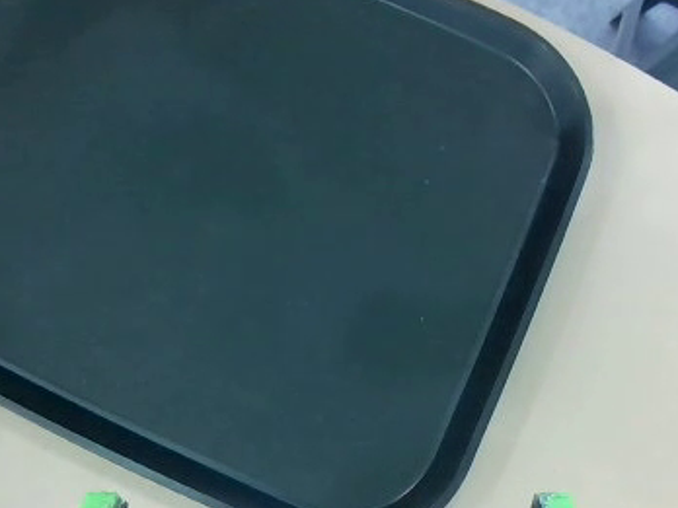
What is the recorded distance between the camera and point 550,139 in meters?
0.336

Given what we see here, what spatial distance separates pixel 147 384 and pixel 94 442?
0.036 meters

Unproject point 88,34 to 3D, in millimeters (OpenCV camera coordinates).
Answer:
(-126, -114, 332)

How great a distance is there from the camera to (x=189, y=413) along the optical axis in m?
0.304

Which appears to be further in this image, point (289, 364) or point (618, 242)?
point (618, 242)

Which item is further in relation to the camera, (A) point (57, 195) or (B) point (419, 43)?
(B) point (419, 43)

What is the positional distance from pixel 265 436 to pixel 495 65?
0.695ft

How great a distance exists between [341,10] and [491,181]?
113mm

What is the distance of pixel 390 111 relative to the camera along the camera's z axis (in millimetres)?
333

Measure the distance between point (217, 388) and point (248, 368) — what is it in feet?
0.054

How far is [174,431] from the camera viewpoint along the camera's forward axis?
0.992 ft

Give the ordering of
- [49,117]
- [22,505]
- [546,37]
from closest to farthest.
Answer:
[22,505] → [49,117] → [546,37]

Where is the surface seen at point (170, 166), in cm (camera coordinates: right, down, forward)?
(-7.8, -4.2, 32.3)

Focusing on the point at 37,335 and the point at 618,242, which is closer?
the point at 37,335

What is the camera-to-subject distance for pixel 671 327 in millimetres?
327

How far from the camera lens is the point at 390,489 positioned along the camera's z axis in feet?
0.996

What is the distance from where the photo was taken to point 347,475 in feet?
0.996

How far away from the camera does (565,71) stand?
0.331 metres

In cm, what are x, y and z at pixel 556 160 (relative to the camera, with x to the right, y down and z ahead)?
(10.6, -4.7, 33.4)

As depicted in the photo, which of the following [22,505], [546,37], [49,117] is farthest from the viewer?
[546,37]

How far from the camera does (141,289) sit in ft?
1.025

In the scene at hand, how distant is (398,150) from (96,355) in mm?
169

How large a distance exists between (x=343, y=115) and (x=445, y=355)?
0.122 m
